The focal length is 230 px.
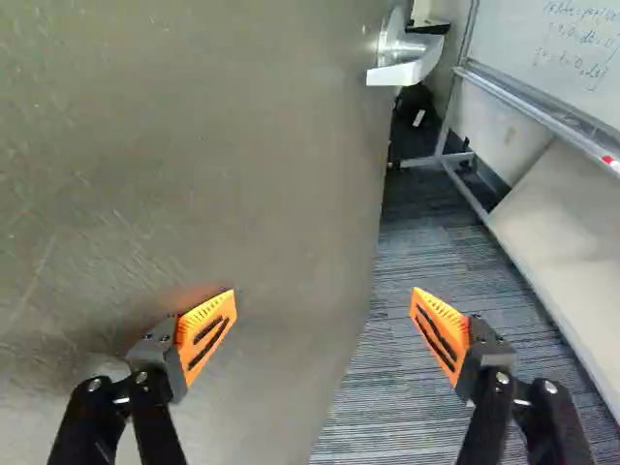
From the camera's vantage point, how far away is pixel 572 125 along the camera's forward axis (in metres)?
0.732

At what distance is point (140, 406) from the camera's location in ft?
0.297

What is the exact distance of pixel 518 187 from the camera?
3.785 ft

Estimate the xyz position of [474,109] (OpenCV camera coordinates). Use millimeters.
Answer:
(1116, -956, 1648)

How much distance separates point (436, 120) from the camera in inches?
87.42

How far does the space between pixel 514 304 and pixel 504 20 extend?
1246 mm

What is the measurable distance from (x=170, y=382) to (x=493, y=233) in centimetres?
149.5

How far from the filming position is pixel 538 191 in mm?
1056

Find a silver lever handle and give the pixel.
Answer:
(408, 63)

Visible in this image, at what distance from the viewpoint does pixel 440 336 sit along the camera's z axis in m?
0.138

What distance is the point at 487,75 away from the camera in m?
1.100

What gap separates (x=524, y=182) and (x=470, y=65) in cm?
69.6

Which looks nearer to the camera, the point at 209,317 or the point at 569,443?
the point at 569,443

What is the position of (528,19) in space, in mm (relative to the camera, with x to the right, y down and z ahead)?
(801, -853, 836)

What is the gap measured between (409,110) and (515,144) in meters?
1.271

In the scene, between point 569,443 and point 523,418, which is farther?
point 523,418

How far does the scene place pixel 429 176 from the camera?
1712 mm

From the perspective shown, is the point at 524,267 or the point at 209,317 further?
the point at 524,267
